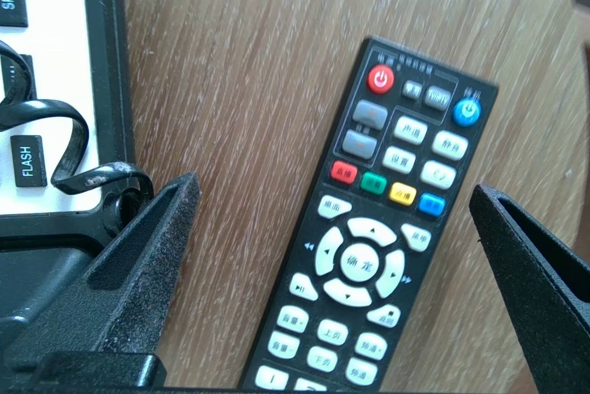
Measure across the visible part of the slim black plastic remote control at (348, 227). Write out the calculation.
True size ≈ 5.3 cm
Opposite edges: (301, 209), (431, 259)
Size in the image = √((431 - 301)² + (259 - 209)²) = 139 px
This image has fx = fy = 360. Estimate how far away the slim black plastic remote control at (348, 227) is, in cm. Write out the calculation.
Distance from the camera = focal length · true size / size in the image = 360 · 5.3 / 139 = 13.7 cm
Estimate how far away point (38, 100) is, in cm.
10.4
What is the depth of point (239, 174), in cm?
14.2
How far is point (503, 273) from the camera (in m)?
0.104
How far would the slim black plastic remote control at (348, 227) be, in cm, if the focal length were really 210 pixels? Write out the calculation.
Distance from the camera = focal length · true size / size in the image = 210 · 5.3 / 139 = 8.0 cm
